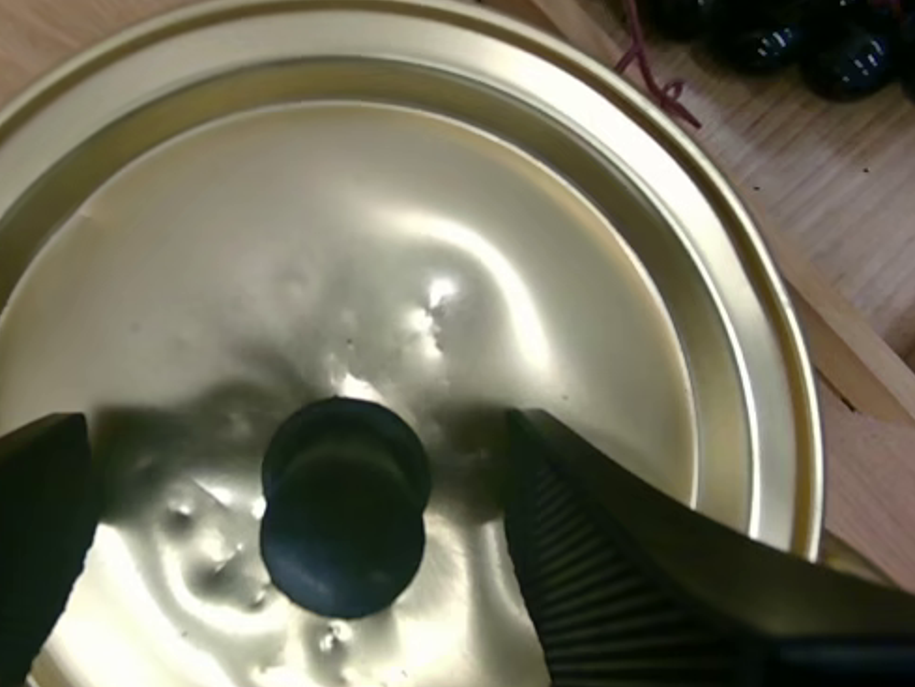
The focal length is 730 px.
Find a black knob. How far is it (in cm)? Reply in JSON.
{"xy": [345, 504], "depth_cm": 9.7}
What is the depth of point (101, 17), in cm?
19.4
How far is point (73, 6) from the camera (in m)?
0.193
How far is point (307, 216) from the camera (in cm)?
12.8
